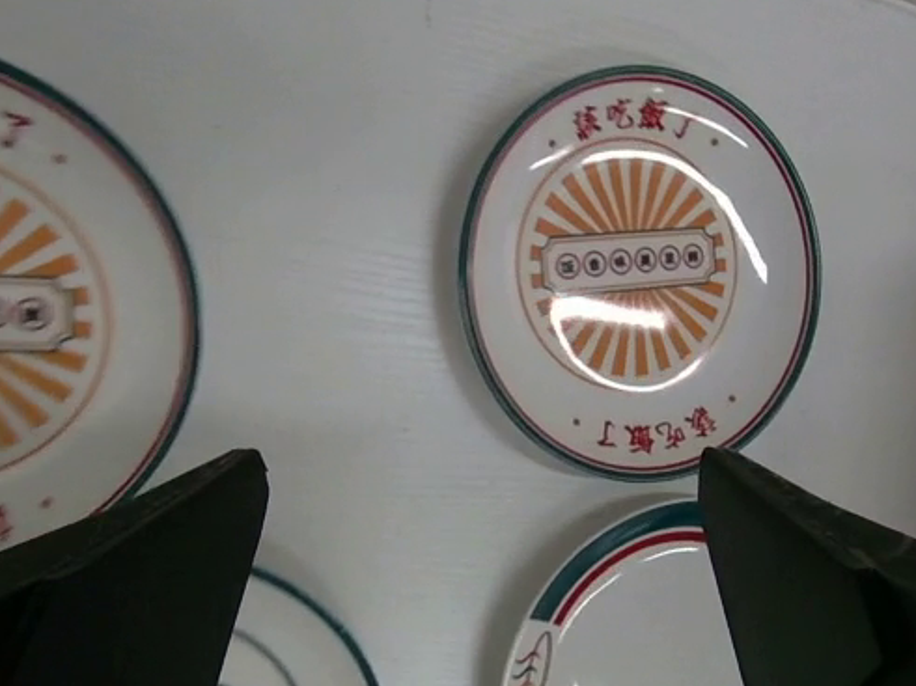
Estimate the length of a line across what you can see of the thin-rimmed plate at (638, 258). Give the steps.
Physical span ≈ 17.8 cm
Edges: (638, 68), (638, 478)
Span in pixels = 478 - 68 = 410 px
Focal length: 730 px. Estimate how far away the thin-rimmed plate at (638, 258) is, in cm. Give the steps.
Depth = focal length * physical span / span in pixels = 730 * 17.8 / 410 = 31.7 cm
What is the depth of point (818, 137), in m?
0.361
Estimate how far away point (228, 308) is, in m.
0.275
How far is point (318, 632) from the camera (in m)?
0.290
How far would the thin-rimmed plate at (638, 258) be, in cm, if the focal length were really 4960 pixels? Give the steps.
Depth = focal length * physical span / span in pixels = 4960 * 17.8 / 410 = 215.3 cm
